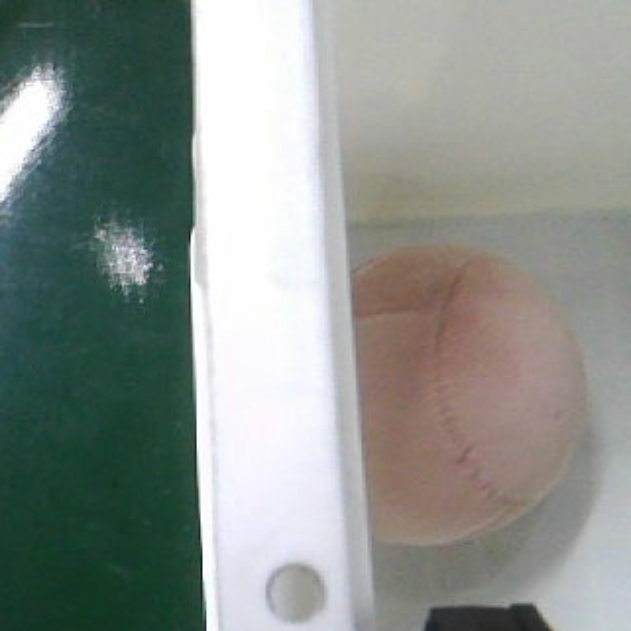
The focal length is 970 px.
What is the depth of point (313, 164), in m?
0.12
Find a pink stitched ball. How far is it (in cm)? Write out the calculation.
Pixel: (468, 403)
Opposite edges: (461, 248), (485, 532)
Size in pixels = √((485 − 461)² + (532 − 248)²) = 285 px
True size ≈ 8.3 cm
Depth = focal length × true size / size in pixels = 970 × 8.3 / 285 = 28.2 cm
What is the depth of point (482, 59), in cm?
24.5
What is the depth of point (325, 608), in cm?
11.0
